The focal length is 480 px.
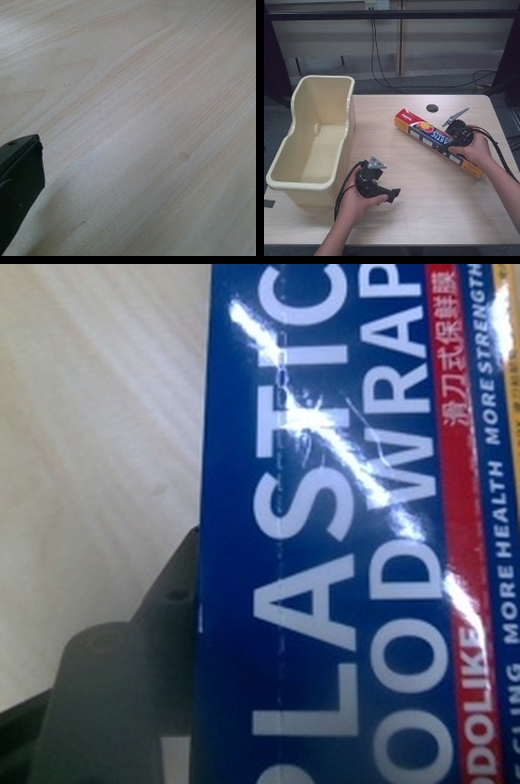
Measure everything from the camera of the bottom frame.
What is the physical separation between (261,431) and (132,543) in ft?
0.276

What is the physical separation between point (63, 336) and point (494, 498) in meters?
0.144

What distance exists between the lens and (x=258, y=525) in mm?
62

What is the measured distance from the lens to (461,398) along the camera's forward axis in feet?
0.204

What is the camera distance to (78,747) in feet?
0.172

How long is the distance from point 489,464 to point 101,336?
0.133m

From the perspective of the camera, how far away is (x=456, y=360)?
63 mm

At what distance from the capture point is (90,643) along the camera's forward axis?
69mm

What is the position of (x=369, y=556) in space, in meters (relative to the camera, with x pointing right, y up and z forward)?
(0.014, -0.004, 0.059)

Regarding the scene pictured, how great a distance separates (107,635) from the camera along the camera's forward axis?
0.070 meters

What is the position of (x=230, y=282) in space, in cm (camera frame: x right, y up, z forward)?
(-0.4, 3.6, 7.3)

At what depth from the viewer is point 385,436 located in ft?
0.204

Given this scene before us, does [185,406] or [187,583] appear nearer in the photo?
[187,583]

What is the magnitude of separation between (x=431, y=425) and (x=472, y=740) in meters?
0.040

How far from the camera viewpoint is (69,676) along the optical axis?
6.3 centimetres

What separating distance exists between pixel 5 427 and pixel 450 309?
13.2 centimetres

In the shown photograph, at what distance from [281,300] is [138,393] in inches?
3.50

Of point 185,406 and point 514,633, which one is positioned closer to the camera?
point 514,633

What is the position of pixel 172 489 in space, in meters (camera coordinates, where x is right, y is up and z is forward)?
(-0.025, 0.010, 0.142)

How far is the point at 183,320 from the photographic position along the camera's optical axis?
0.506ft

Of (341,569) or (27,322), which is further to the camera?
(27,322)
